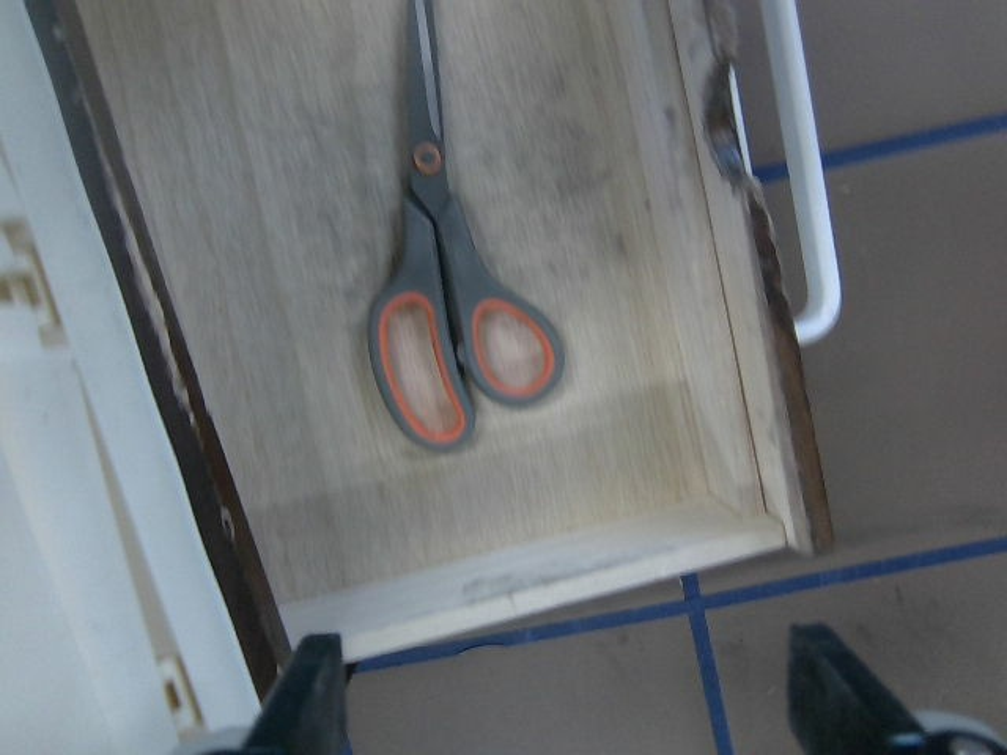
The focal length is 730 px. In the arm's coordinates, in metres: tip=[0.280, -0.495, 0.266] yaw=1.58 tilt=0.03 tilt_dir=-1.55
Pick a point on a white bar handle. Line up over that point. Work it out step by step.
White bar handle: at (820, 313)
Where the gripper would land: (546, 475)
Gap right in the picture: about 0.108 m
Gap up in the picture: about 0.067 m
Picture right, in the arm's axes = (cos(yaw), sin(yaw)) = (cos(1.58), sin(1.58)) = (-0.009, 1.000)
Picture up, in the arm's axes = (-sin(yaw), cos(yaw)) = (-1.000, -0.009)
Move = gap right * picture right + gap up * picture up = 0.108 * (-0.009, 1.000) + 0.067 * (-1.000, -0.009) = (-0.068, 0.107) m
Target = tip + move = (0.280, -0.495) + (-0.068, 0.107) = (0.212, -0.388) m
Distance to move = sqrt((-0.068)^2 + 0.107^2) = 0.127 m
Lined up to begin with (within 0.02 m)? 0.127 >= 0.02, so no
